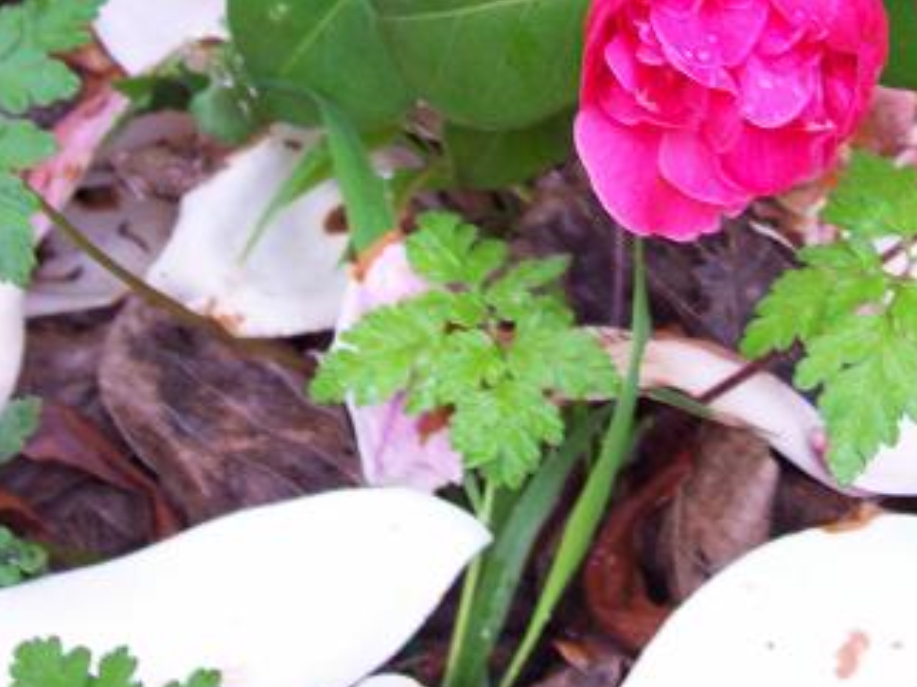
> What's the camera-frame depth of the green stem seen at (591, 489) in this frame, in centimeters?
43.5
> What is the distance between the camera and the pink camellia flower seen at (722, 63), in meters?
0.366
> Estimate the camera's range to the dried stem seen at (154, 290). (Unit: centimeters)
46.2
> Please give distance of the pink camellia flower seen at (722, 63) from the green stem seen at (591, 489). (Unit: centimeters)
10.3
